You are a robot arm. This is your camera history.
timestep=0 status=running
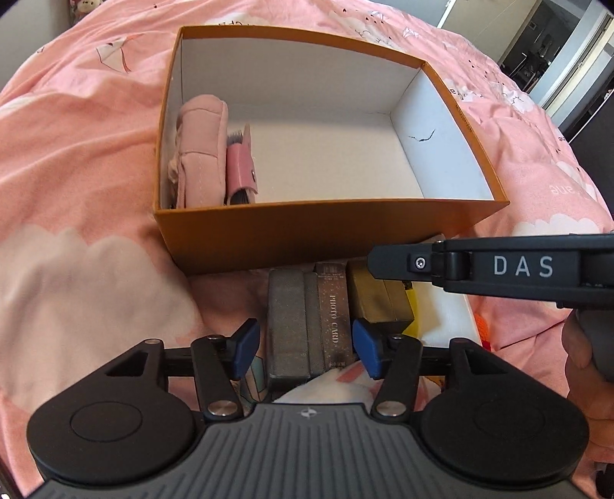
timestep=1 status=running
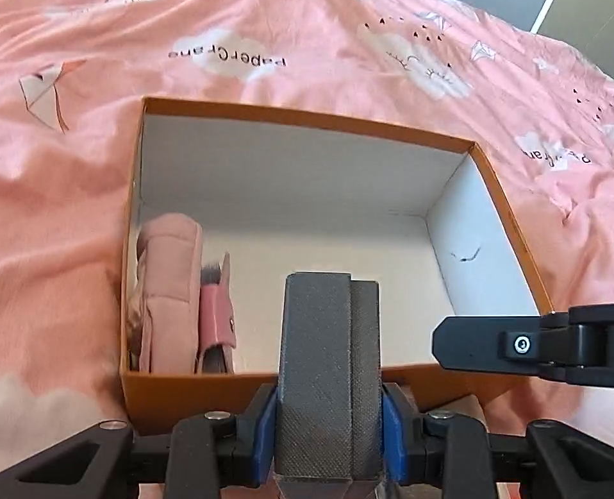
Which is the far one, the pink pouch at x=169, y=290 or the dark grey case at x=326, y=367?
The pink pouch

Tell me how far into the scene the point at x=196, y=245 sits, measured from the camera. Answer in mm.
~303 mm

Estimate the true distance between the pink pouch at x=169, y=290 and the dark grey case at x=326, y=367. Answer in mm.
~159 mm

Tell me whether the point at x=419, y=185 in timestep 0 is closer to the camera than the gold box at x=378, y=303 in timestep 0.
Nope

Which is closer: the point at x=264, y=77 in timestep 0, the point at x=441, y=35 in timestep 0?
The point at x=264, y=77 in timestep 0

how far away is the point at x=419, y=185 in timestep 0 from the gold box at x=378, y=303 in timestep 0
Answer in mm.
~213 mm

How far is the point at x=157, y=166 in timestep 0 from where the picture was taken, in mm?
~137 mm

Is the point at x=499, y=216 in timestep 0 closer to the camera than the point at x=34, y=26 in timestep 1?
Yep

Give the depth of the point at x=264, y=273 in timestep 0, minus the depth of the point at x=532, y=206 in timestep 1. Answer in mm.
-235 mm

